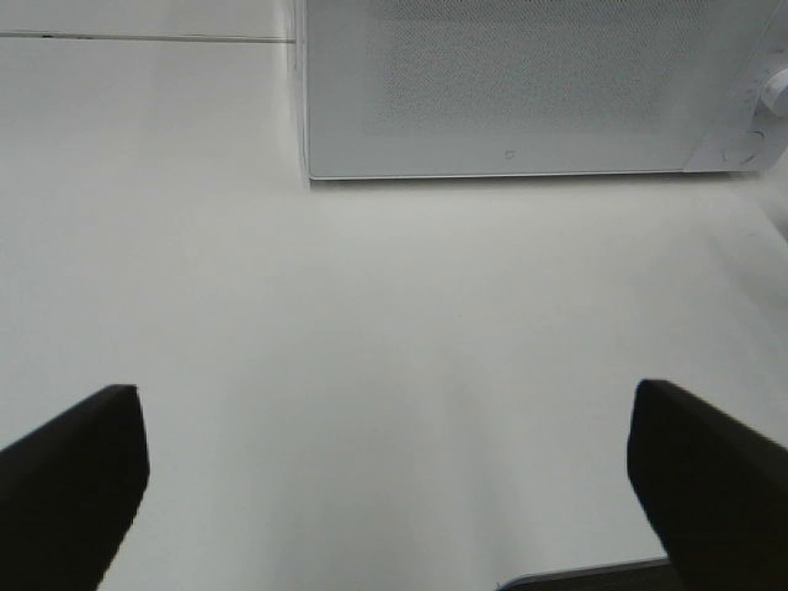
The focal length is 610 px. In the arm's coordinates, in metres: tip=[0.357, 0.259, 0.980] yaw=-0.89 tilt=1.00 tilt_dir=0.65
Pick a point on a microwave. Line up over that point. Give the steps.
Microwave: pixel (517, 86)
Spot straight below the gripper: below the image
Gap right in the image ≈ 0.108 m
Gap up in the image ≈ 0.342 m
Image right, in the arm's axes = (cos(yaw), sin(yaw)) = (cos(-0.89), sin(-0.89)) = (0.629, -0.777)
Image up, in the arm's axes = (-sin(yaw), cos(yaw)) = (0.777, 0.629)
Move = gap right × image right + gap up × image up = 0.108 × (0.629, -0.777) + 0.342 × (0.777, 0.629) = (0.334, 0.131) m
Target = tip + move = (0.357, 0.259) + (0.334, 0.131) = (0.691, 0.390) m
Length of the move = √(0.334² + 0.131²) = 0.359 m
Lined up already (within 0.02 m)? 0.359 ≥ 0.02, so no
